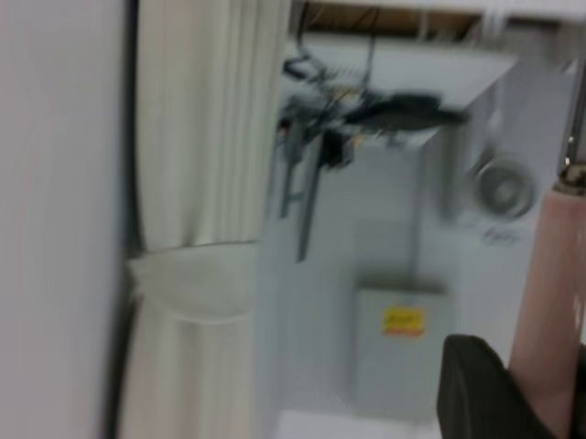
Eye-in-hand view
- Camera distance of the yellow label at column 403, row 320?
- 242.2 centimetres.
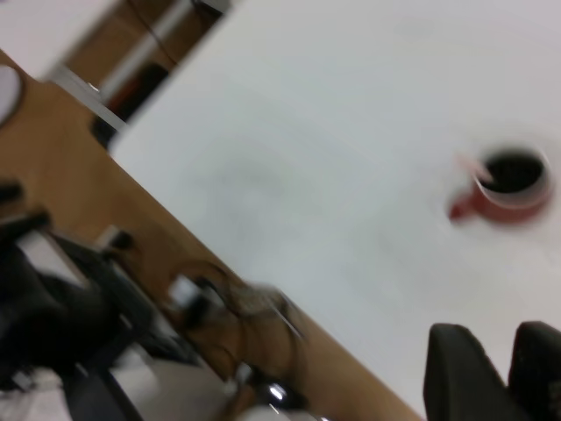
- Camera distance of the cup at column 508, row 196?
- 62.4 centimetres.
